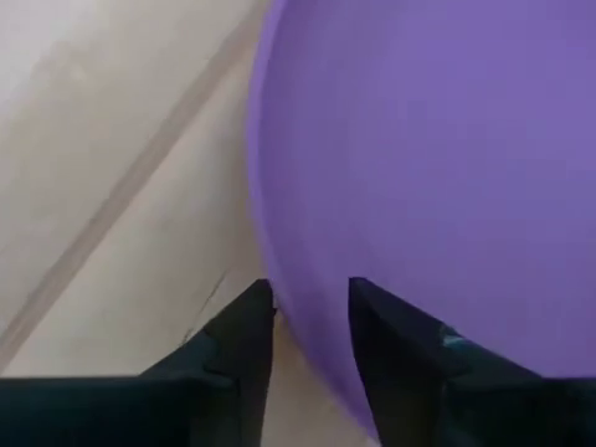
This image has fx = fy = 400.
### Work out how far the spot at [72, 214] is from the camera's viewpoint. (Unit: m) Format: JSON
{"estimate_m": 0.109}

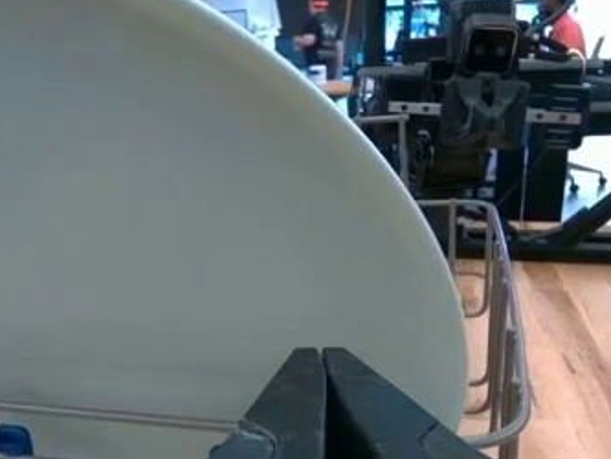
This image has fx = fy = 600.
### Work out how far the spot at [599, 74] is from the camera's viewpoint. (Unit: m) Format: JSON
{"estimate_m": 1.226}

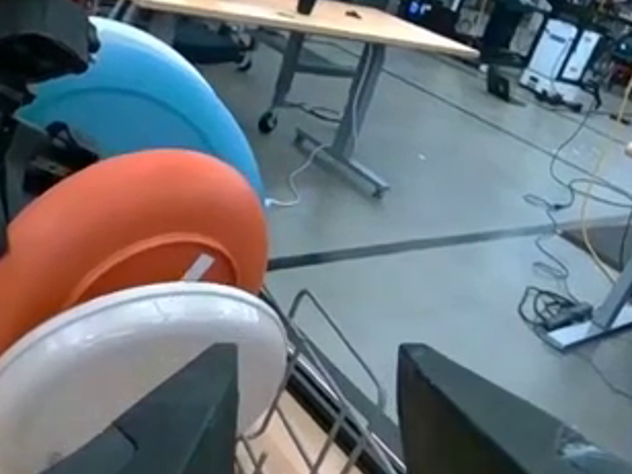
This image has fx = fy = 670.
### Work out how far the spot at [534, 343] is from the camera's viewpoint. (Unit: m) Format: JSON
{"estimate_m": 2.531}

